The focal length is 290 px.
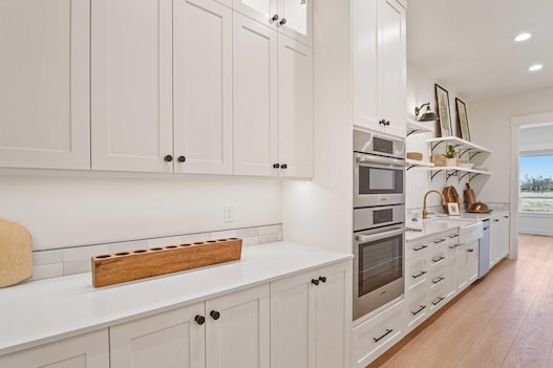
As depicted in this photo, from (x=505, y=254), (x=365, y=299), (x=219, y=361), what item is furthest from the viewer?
(x=505, y=254)

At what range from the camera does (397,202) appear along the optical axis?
2.22 metres

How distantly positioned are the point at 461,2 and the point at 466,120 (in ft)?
10.9

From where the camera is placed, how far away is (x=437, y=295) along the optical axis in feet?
9.34

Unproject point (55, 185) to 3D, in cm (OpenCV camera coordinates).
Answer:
(-104, 0, 128)

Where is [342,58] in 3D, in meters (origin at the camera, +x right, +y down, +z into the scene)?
(0.42, -0.81, 1.85)

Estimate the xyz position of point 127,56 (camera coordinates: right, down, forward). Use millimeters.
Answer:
(-655, -561, 1210)

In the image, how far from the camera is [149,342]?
980 mm

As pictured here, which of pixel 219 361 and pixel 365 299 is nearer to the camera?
pixel 219 361

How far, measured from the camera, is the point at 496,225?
14.7 ft

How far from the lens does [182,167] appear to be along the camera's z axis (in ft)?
4.50

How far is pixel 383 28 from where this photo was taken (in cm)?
213

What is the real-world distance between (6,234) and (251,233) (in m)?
1.30

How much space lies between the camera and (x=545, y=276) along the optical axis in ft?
14.1

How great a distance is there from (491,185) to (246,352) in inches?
228

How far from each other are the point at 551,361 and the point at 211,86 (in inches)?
122

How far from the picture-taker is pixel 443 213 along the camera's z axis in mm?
4539

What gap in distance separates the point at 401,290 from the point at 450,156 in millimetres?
2778

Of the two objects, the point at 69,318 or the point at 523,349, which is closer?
the point at 69,318

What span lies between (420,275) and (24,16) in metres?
3.01

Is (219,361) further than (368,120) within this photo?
No

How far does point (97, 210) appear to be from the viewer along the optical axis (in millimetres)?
1392

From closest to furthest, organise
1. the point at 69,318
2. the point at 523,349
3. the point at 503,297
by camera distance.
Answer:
1. the point at 69,318
2. the point at 523,349
3. the point at 503,297
